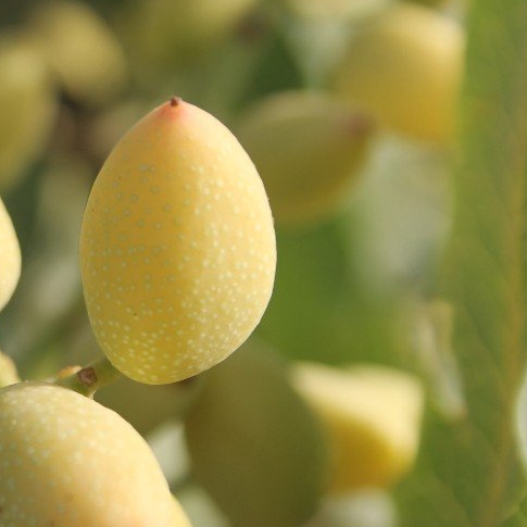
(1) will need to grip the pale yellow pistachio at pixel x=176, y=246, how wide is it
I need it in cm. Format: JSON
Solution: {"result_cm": 1.4}
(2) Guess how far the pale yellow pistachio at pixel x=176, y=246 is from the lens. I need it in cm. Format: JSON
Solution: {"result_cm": 13.9}
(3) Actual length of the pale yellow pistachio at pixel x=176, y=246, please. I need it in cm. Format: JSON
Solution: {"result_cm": 2.0}
